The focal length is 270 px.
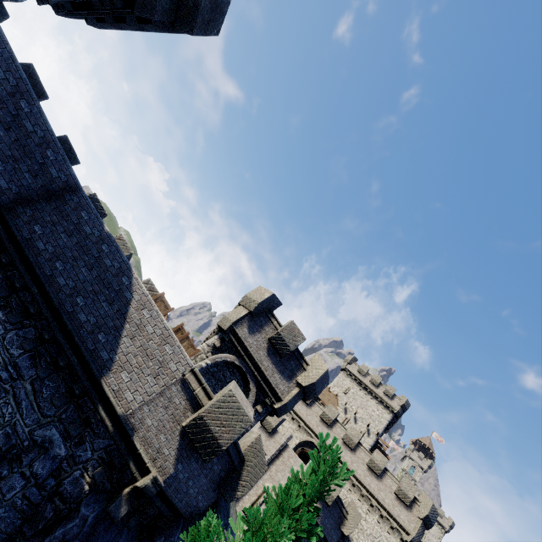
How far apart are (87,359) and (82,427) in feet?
6.43

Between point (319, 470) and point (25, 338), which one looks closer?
point (319, 470)

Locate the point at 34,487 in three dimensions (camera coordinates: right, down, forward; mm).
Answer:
(-6271, 5733, 7180)

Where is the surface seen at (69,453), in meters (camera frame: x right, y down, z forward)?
(-5.91, 5.34, 7.93)

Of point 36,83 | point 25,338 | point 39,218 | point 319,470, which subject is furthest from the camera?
point 36,83

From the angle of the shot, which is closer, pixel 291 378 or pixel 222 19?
pixel 222 19

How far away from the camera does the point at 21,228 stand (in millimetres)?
9367

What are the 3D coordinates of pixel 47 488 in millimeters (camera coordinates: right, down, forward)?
(-6083, 5921, 7387)

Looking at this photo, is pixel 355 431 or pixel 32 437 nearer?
pixel 32 437

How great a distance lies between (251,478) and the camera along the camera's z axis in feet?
34.2

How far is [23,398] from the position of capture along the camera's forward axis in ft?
26.4

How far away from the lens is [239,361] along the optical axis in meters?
14.6

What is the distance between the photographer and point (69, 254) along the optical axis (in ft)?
31.4

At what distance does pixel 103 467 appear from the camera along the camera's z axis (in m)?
7.98

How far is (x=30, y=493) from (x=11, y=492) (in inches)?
15.8

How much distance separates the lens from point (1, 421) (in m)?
7.69

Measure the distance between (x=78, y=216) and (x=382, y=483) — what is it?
107 ft

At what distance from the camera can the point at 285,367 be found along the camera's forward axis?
15.1m

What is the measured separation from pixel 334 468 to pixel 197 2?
14.0 meters

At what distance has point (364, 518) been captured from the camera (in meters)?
24.2

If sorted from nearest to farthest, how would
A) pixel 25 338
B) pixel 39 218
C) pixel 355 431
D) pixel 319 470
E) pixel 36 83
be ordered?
1. pixel 319 470
2. pixel 25 338
3. pixel 39 218
4. pixel 36 83
5. pixel 355 431

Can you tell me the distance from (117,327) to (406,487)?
99.0ft

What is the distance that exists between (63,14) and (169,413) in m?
20.3
